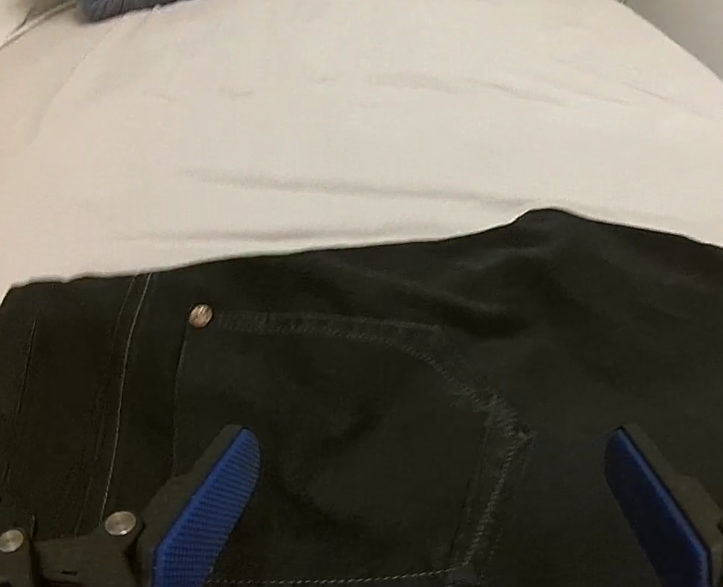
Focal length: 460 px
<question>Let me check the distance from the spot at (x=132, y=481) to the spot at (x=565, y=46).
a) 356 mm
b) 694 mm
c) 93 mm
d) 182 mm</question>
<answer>b</answer>
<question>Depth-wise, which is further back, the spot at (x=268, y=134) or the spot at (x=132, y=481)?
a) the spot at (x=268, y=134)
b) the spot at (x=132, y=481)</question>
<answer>a</answer>
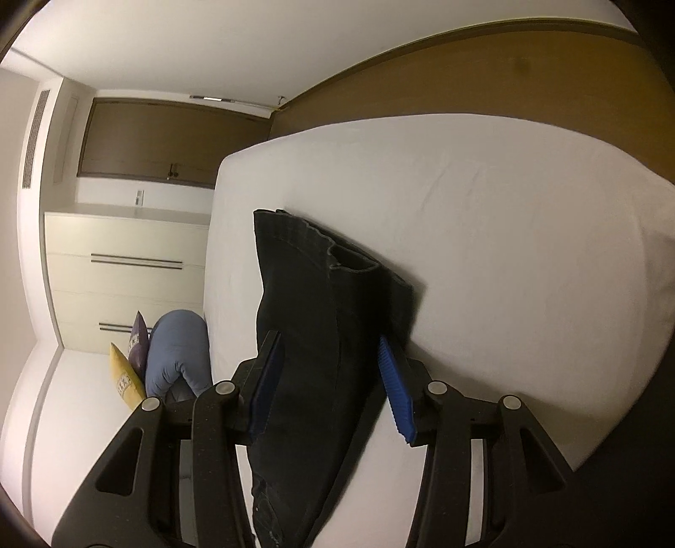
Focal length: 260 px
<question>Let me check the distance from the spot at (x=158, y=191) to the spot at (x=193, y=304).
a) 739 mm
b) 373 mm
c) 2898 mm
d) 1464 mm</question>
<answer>d</answer>
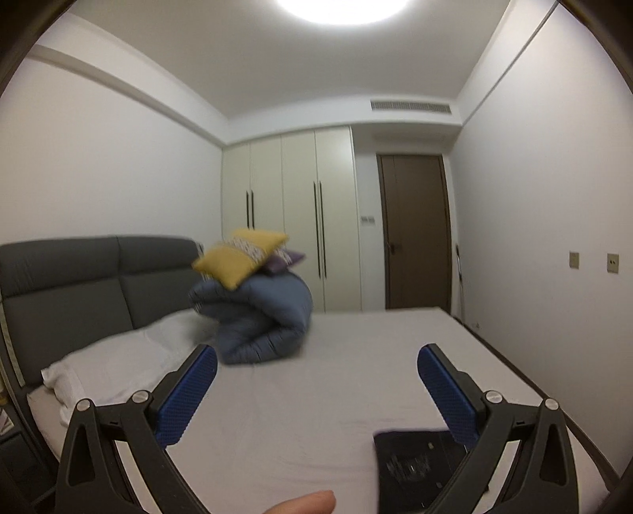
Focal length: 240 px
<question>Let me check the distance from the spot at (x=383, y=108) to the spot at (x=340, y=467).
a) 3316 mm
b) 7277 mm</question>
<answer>a</answer>
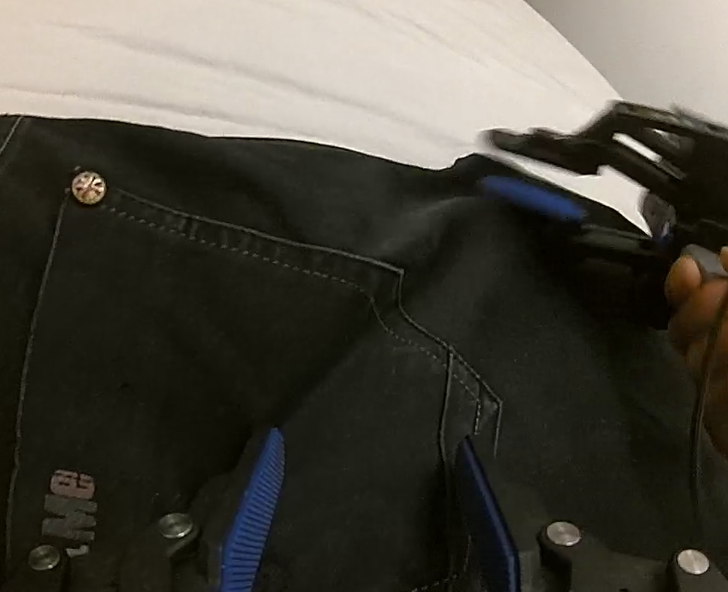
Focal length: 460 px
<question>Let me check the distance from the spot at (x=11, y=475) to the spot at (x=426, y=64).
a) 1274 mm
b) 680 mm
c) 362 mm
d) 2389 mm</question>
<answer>c</answer>
